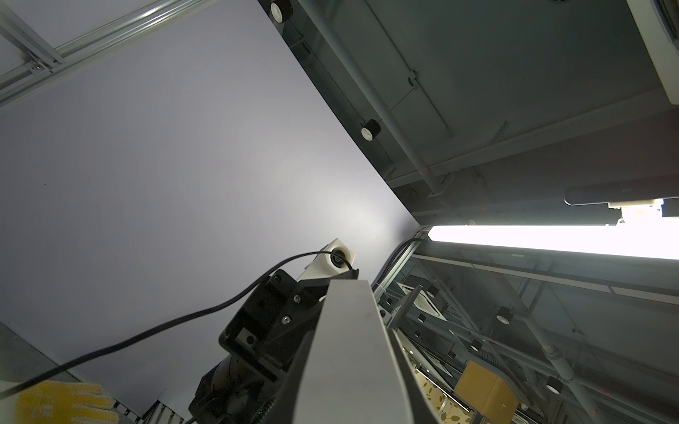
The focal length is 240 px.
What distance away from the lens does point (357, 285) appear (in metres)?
0.118

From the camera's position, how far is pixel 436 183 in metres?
2.599

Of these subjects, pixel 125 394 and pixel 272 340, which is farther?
pixel 125 394

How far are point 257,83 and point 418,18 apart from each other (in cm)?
232.9

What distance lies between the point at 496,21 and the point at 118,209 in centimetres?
260.7

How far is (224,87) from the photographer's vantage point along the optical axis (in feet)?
2.394

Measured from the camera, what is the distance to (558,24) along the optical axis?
5.372ft

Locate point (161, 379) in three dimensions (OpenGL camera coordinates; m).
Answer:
(-0.483, -0.422, -0.631)

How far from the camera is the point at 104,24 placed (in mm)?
589

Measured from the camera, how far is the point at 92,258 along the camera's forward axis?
0.586m

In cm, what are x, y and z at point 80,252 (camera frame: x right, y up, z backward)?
(-63.9, -9.8, -57.8)

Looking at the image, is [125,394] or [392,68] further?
[392,68]

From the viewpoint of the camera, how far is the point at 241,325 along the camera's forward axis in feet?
0.611

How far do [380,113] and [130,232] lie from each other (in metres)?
2.200

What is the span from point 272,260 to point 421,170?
213.9 cm

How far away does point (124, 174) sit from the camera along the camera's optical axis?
62.4cm

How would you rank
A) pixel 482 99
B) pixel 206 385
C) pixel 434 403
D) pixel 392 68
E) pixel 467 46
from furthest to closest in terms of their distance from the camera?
1. pixel 392 68
2. pixel 482 99
3. pixel 467 46
4. pixel 206 385
5. pixel 434 403
